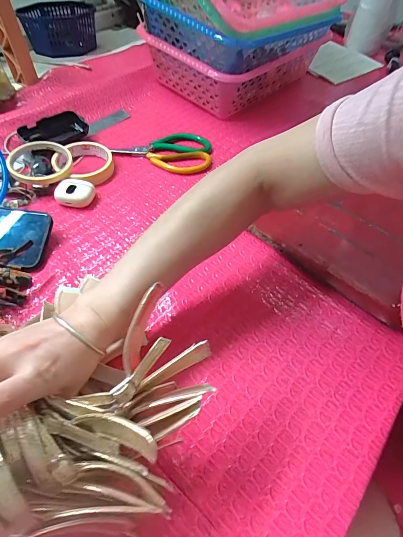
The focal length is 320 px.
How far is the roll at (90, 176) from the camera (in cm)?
50.2
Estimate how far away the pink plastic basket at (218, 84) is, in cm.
64.0
